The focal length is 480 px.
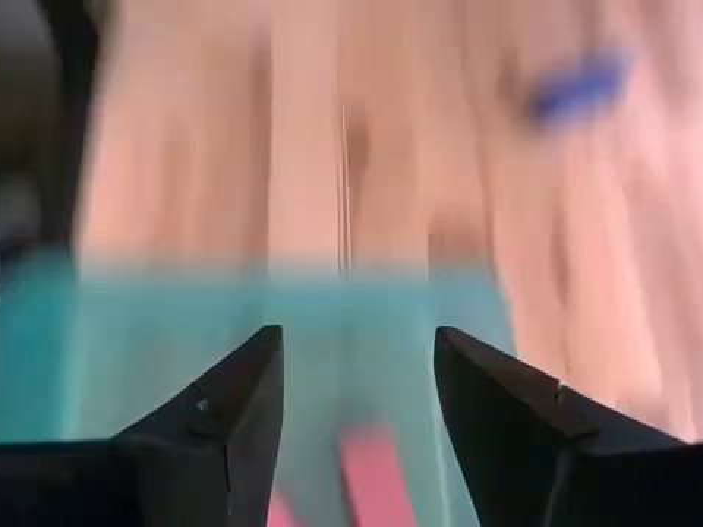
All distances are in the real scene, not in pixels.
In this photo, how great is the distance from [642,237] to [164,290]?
283 mm

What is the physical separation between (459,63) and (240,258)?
0.196 meters

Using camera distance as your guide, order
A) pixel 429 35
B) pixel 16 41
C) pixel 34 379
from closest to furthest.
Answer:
1. pixel 34 379
2. pixel 16 41
3. pixel 429 35

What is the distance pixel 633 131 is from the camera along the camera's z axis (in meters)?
0.331

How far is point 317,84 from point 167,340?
0.568 feet

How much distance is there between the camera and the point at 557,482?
0.210 ft

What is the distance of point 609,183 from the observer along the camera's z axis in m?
0.311

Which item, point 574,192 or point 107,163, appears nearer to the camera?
point 107,163

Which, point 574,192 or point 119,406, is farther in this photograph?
point 574,192

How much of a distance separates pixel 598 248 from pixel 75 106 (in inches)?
12.26

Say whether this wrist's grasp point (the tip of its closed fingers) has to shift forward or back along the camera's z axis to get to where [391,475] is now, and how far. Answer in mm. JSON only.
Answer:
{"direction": "forward", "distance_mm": 105}

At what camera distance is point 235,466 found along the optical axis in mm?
63

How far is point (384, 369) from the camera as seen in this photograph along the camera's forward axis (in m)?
0.241

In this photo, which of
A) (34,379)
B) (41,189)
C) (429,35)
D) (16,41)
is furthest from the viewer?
(429,35)

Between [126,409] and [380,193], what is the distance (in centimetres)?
17.1

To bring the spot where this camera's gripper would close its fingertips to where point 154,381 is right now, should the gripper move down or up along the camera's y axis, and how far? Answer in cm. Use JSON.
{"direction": "down", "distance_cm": 3.6}

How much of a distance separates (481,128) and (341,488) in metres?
0.224

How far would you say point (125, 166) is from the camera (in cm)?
24.6

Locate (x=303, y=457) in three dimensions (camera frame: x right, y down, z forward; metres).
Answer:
(-0.022, 0.090, 0.220)

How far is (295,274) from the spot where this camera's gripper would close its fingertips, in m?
0.143

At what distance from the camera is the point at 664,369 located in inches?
10.89

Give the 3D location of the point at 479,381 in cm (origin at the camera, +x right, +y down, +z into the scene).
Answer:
(2.2, 2.1, 8.5)

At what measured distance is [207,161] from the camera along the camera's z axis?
0.842 feet

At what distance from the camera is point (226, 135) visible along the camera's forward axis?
0.867 feet

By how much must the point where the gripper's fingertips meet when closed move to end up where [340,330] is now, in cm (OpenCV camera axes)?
(-1.1, 1.5, 13.4)

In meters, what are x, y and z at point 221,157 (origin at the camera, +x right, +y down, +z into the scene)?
(-0.072, -0.059, 0.260)

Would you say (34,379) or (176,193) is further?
(176,193)
